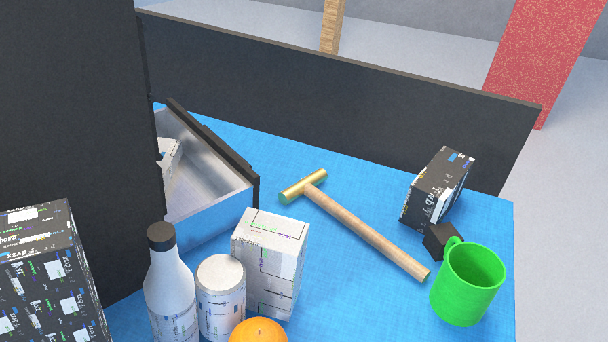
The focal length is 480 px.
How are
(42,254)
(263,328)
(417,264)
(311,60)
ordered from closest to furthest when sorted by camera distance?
(42,254), (263,328), (417,264), (311,60)

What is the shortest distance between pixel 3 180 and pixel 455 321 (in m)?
0.625

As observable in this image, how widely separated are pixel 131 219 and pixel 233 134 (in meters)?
0.438

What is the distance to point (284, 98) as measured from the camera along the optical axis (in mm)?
1172

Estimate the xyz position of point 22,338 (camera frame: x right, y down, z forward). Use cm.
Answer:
(-26.7, 15.9, 45.2)

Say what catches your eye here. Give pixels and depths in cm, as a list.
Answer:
- bottle (169, 289): 54.7 cm
- box (435, 189): 81.9 cm
- mug (461, 294): 68.4 cm
- hammer (351, 222): 84.1 cm

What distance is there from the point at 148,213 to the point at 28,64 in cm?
26.4

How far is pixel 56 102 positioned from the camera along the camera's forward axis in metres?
0.474

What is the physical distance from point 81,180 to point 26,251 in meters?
0.158

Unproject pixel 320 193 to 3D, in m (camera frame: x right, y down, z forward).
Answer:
(0.031, 0.042, 0.884)

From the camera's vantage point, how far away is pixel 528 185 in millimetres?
2410

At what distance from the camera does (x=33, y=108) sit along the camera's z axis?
1.513 ft

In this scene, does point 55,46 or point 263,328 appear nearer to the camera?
point 55,46

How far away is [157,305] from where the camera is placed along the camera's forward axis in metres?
0.556

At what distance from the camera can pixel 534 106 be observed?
3.253 feet

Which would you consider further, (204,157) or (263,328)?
(204,157)

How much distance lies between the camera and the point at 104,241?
619 mm

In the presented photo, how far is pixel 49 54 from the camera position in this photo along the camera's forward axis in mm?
444
